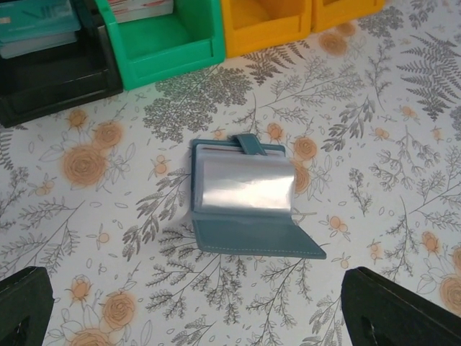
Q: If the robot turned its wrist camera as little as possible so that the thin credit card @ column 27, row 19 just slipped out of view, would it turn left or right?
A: right
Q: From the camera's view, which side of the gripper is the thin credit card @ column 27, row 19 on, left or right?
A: left
